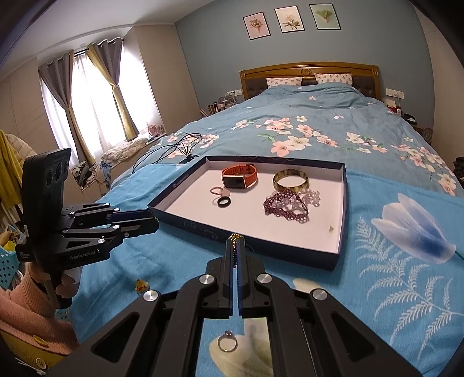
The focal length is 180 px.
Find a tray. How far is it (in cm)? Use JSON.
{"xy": [187, 206], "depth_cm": 31.5}
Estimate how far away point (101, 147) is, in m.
1.894
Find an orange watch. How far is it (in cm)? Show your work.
Location: (239, 176)
Edge pixels: (222, 178), (257, 175)
Size in pixels = √((257 − 222)² + (178 − 175)²) = 35 px
Actual size ≈ 6.2 cm
Depth = focal length × actual size ÷ size in pixels = 180 × 6.2 ÷ 35 = 31.9 cm
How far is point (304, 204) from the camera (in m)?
0.229
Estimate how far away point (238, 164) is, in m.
0.370
